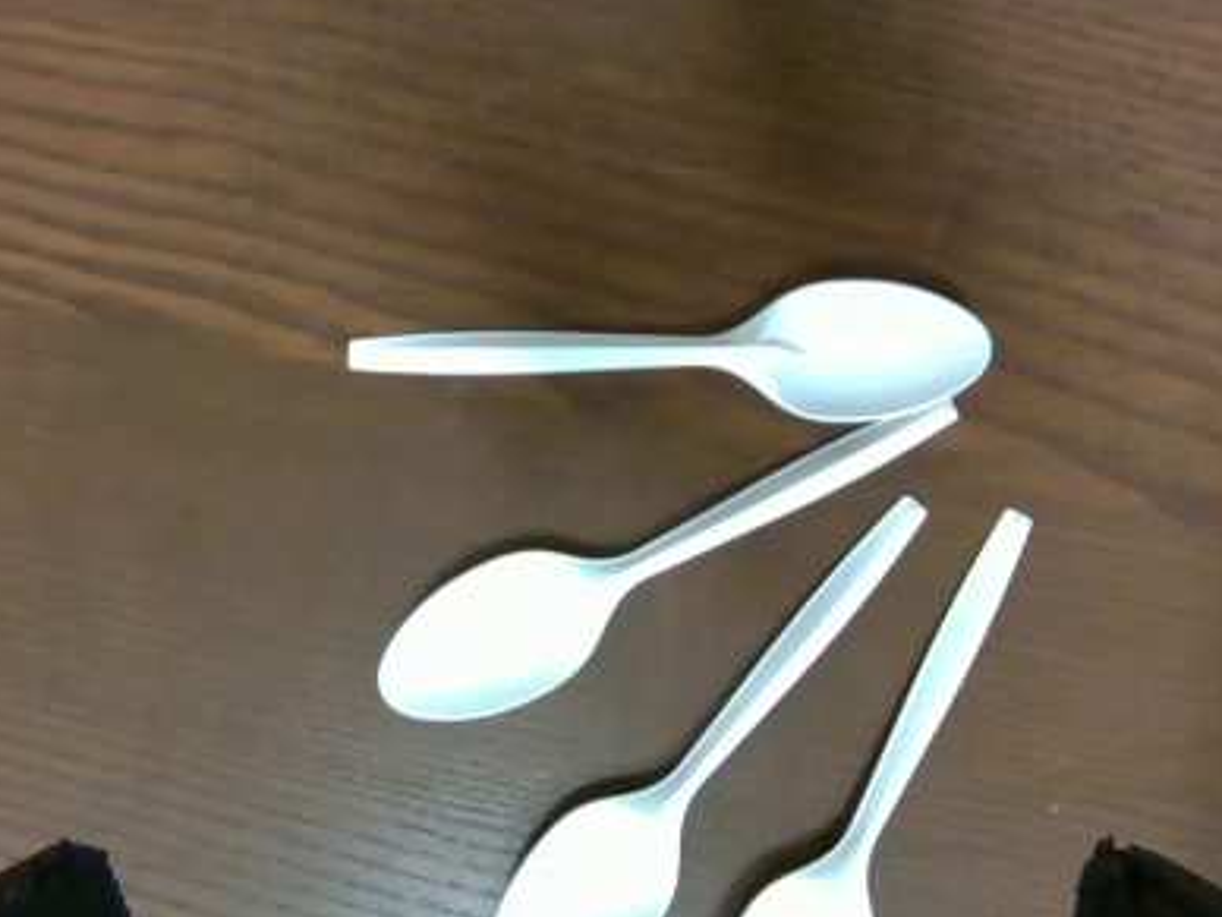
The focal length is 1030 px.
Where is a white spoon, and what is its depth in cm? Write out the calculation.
Pixel: (864, 348)
Opposite edges: (351, 351), (990, 351)
Apparent size = 990 - 351 = 639 px
Actual size ≈ 17.0 cm
Distance from the camera = focal length * actual size / apparent size = 1030 * 17.0 / 639 = 27.4 cm
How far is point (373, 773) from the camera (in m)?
0.276
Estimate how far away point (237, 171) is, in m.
0.282
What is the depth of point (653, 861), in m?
0.269
